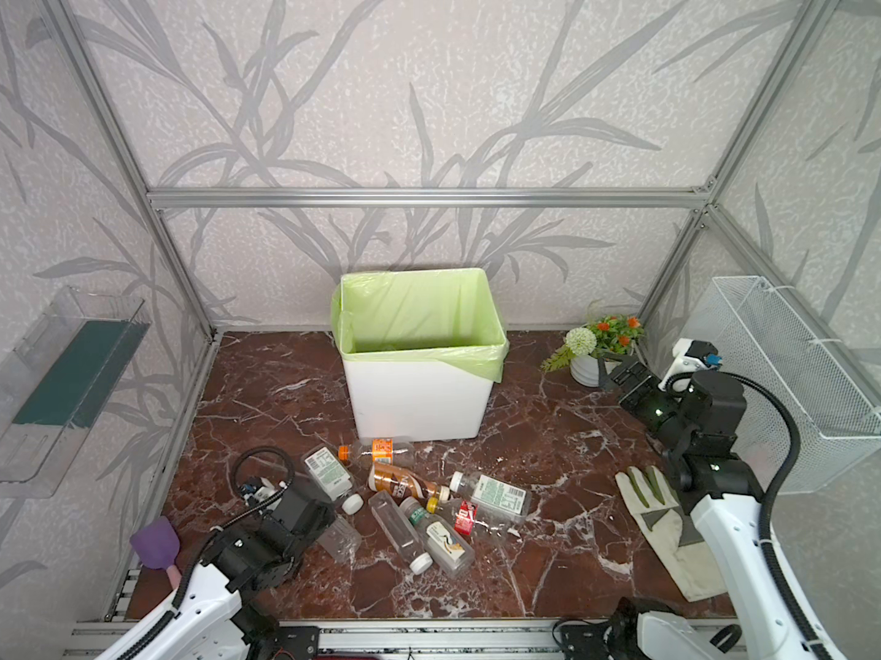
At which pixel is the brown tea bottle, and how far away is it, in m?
(383, 477), 0.894 m
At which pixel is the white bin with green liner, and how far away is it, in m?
(424, 351), 0.768 m
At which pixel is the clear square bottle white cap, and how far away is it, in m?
(399, 531), 0.814 m
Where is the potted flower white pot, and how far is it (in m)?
(586, 350), 1.003 m
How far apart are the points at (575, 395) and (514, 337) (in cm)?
23.3
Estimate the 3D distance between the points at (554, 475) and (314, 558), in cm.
52.1
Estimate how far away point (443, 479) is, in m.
0.96
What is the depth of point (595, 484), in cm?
95.6
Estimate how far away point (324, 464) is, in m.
0.94
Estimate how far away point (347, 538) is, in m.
0.81
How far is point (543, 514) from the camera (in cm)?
90.9
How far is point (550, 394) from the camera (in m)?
1.11
